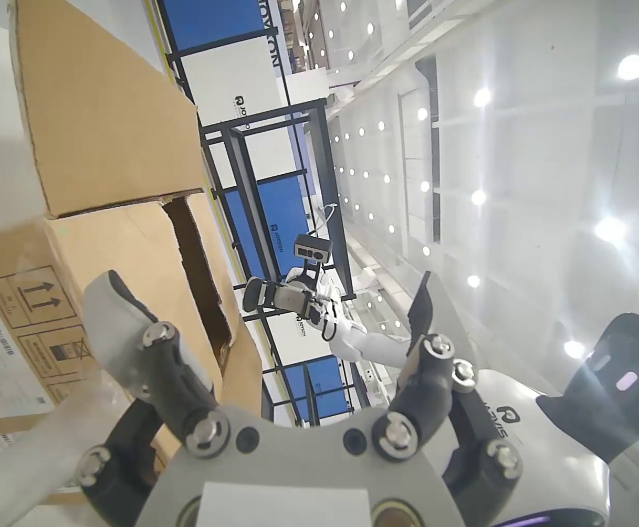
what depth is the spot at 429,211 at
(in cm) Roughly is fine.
514 centimeters
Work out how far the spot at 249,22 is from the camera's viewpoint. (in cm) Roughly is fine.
235 centimeters
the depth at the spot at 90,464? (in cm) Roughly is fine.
6 centimeters
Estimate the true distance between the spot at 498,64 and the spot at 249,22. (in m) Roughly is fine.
3.34 meters
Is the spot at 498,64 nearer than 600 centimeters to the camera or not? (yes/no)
Yes
